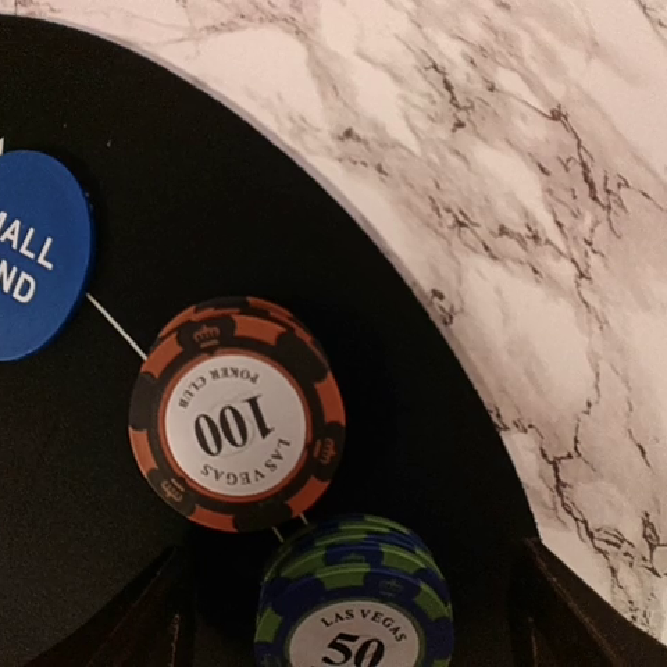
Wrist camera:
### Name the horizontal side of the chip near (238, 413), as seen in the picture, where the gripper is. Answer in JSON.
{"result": "right"}

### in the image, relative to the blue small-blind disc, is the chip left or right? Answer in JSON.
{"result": "right"}

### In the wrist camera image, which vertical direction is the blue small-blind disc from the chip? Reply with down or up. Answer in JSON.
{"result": "up"}

